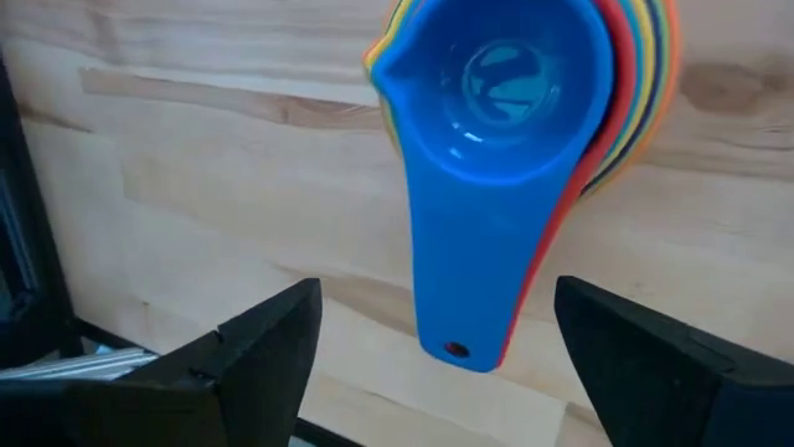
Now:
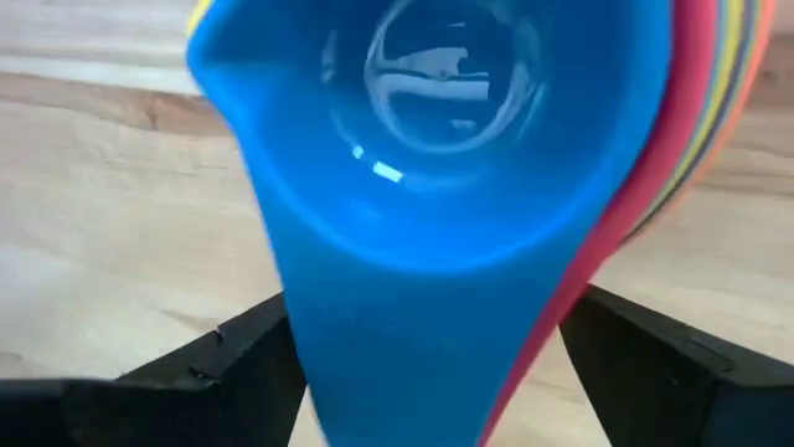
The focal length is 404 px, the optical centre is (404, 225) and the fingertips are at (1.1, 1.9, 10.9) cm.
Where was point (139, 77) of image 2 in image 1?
[280, 86]
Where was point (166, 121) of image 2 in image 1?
[295, 117]
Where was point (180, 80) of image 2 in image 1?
[310, 88]
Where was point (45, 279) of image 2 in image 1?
[183, 240]
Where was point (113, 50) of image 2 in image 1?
[266, 68]
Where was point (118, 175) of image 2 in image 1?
[258, 156]
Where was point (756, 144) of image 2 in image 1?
[713, 137]
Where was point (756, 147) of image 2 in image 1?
[713, 138]
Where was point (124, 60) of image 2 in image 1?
[272, 75]
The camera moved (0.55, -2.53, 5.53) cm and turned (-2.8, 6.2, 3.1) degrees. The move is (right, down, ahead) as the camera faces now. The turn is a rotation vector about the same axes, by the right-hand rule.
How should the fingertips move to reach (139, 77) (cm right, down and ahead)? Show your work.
In image 1: (280, 86)
Lens distortion: small
With the camera's turn undone = (280, 86) rotated by (2.8, -6.2, -3.1) degrees = (219, 66)
Shift in x = 219 - 139 = 80 px
Pixels from centre = 219 - 404 = -185 px
Depth = (focal length * move right - pixels from centre * move ahead) / shift = (404 * 0.55 - (-185) * 5.53) / 80 = (222.2 - (-1023.05)) / 80 = 1245.25 / 80 = 15.6 cm
Right of the camera = (x - centre x) * depth / focal length = (139 - 404) * 15.6 / 404 = -10.2 cm
Down from the camera = (y - centre y) * depth / focal length = (77 - 225) * 15.6 / 404 = -5.7 cm
From the fingertips = (right, down, depth) - fingertips = (-10.2, -5.7, 15.6) - (1.1, 1.9, 10.9) = (-11.3, -7.6, 4.7) cm
Between the fingers? no
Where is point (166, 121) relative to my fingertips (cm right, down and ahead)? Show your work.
In image 1: (295, 117)
Lens distortion: small
With the camera's turn undone = (295, 117) rotated by (2.8, -6.2, -3.1) degrees = (238, 99)
Shift in x = 238 - 166 = 72 px
Pixels from centre = 238 - 404 = -166 px
Depth = (focal length * move right - pixels from centre * move ahead) / shift = (404 * 0.55 - (-166) * 5.53) / 72 = (222.2 - (-917.98)) / 72 = 1140.18 / 72 = 15.8 cm
Right of the camera = (x - centre x) * depth / focal length = (166 - 404) * 15.8 / 404 = -9.3 cm
Down from the camera = (y - centre y) * depth / focal length = (121 - 225) * 15.8 / 404 = -4.1 cm
From the fingertips = (right, down, depth) - fingertips = (-9.3, -4.1, 15.8) - (1.1, 1.9, 10.9) = (-10.4, -6.0, 4.9) cm
Between the fingers? no
